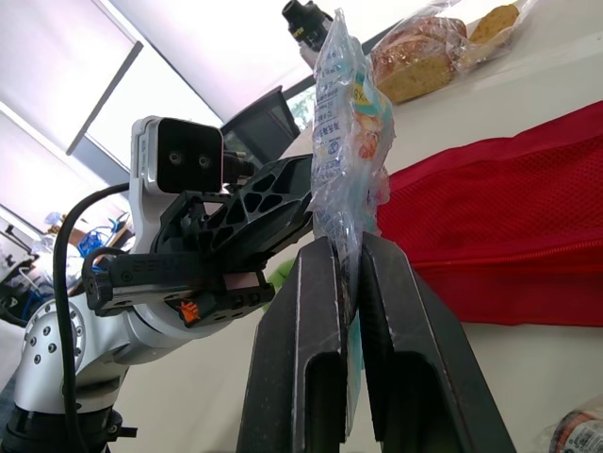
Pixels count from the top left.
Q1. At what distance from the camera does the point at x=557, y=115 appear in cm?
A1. approximately 29.9 cm

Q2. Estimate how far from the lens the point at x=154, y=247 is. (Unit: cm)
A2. approximately 18.8 cm

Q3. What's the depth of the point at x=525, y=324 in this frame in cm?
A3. approximately 20.6 cm

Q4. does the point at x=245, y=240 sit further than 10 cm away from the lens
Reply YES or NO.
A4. YES

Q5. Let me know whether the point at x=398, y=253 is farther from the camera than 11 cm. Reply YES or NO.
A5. NO

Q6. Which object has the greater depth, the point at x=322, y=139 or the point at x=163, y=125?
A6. the point at x=163, y=125

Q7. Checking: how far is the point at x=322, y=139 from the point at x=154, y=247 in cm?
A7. approximately 12.4 cm

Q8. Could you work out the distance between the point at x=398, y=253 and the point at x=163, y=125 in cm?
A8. approximately 16.4 cm

